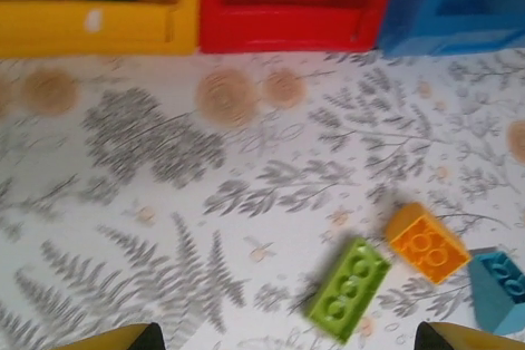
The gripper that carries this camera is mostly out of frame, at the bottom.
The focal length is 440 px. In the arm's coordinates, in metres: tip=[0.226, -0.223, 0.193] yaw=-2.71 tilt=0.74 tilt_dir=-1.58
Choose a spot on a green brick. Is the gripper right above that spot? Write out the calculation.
Green brick: at (348, 290)
Going straight down, the gripper lands at: (181, 301)
Gap right in the picture ≈ 0.108 m
Gap up in the picture ≈ 0.004 m
Picture right, in the arm's axes = (cos(yaw), sin(yaw)) = (cos(-2.71), sin(-2.71)) = (-0.908, -0.418)
Picture up, in the arm's axes = (-sin(yaw), cos(yaw)) = (0.418, -0.908)
Move = gap right × picture right + gap up × picture up = 0.108 × (-0.908, -0.418) + 0.004 × (0.418, -0.908) = (-0.096, -0.049) m
Target = tip + move = (0.226, -0.223) + (-0.096, -0.049) = (0.130, -0.272) m
Length of the move = √((-0.096)² + (-0.049)²) = 0.108 m
Lined up (within 0.02 m)? 0.108 ≥ 0.02, so no
